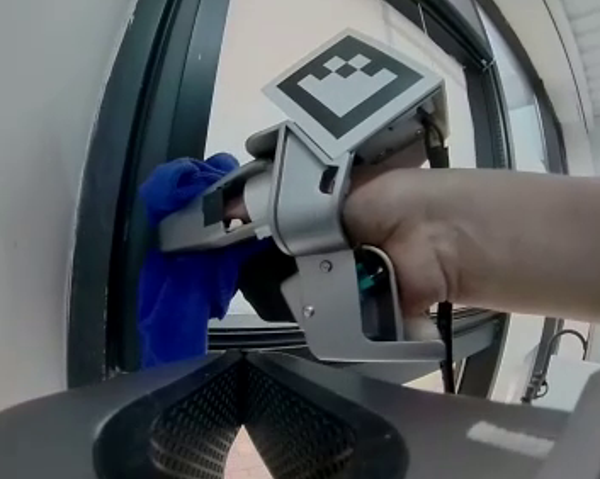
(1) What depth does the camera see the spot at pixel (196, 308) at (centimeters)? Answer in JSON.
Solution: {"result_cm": 15.1}
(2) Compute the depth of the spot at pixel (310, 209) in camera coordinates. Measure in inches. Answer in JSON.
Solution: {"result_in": 4.8}
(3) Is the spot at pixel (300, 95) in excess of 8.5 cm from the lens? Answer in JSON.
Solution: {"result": true}
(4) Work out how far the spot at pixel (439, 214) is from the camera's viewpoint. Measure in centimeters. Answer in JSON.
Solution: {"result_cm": 13.2}
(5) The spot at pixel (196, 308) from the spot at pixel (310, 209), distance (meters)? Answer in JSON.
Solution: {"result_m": 0.095}
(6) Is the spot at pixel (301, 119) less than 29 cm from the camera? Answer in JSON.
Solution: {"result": true}
